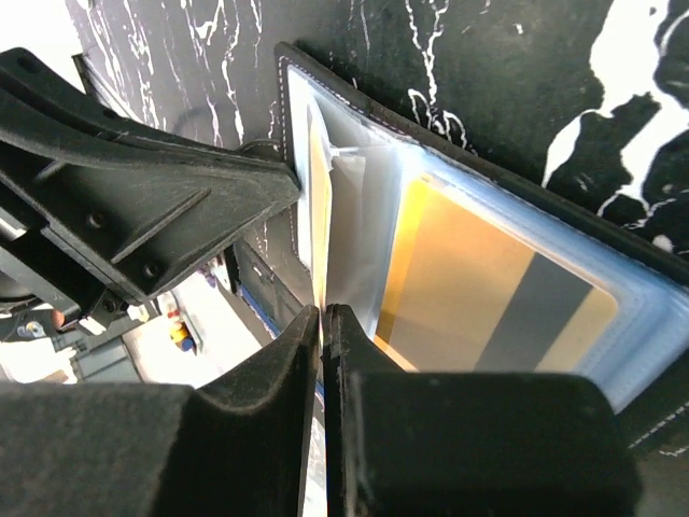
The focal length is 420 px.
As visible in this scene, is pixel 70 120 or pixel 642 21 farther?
pixel 70 120

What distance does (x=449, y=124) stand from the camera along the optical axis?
0.109m

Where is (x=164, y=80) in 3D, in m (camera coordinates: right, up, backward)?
(-0.124, 0.125, -0.288)

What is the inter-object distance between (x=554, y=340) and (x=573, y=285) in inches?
0.63

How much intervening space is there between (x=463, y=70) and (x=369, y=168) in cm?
3.5

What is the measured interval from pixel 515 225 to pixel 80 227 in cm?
15.6

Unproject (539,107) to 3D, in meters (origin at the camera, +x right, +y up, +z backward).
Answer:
(0.041, 0.032, -0.088)

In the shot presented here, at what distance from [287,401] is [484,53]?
0.084m

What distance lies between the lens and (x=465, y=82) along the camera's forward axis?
9.9cm

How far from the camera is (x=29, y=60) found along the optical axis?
0.161 meters

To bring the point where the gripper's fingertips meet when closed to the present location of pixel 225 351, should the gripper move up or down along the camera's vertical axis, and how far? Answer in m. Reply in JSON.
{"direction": "down", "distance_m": 0.104}

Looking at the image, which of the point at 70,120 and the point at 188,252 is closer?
the point at 70,120

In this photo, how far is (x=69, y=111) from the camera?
158 millimetres

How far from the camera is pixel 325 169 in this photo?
125 millimetres

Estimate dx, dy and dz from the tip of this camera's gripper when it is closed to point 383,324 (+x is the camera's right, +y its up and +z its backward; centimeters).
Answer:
(2.3, -0.7, -1.2)

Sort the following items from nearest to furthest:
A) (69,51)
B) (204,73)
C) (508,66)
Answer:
(508,66) < (204,73) < (69,51)

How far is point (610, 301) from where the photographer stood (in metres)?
0.082

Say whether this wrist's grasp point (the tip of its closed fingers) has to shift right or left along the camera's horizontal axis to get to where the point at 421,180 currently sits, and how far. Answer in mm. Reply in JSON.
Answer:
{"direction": "right", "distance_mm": 28}

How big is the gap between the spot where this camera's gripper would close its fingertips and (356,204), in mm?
43

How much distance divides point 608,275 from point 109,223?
173mm

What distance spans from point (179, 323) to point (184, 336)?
3.1 cm

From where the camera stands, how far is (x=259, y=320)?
1.130 ft

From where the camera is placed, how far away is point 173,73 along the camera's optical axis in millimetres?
266

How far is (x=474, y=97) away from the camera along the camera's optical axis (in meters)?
0.099

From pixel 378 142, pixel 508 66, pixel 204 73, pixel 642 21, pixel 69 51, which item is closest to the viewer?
pixel 642 21

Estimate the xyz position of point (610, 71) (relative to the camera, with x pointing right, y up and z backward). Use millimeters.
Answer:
(47, 34, -75)

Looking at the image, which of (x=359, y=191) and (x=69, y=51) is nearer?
(x=359, y=191)
